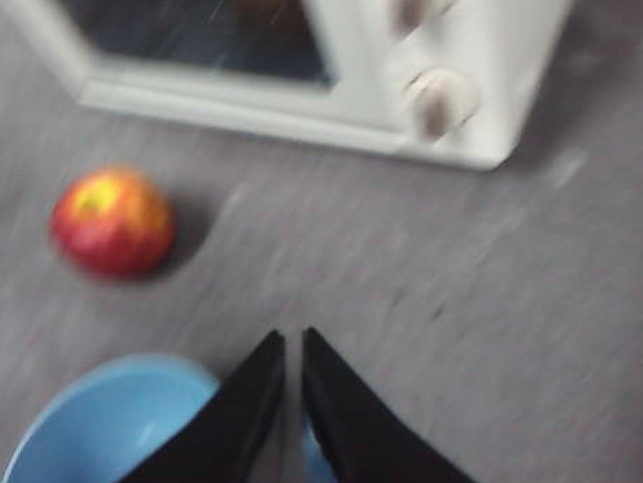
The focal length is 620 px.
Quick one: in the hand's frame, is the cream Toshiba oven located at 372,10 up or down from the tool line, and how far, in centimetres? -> Move the gripper 4.7 cm up.
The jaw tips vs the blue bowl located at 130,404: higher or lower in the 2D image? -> The jaw tips are higher in the 2D image.
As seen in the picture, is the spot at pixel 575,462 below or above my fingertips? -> In the picture, the spot at pixel 575,462 is below the fingertips.
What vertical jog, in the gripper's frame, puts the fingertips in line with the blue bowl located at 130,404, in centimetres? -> You'd move 14.9 cm down.
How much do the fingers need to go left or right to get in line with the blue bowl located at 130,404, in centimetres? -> My estimate is 8.5 cm to the left.
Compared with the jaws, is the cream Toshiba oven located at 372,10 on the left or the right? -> Right, as far as I can tell.
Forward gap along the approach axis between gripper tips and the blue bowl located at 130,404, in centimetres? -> About 16.5 cm, forward only.
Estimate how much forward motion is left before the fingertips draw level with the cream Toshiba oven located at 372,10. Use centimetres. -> It's 22.5 cm.
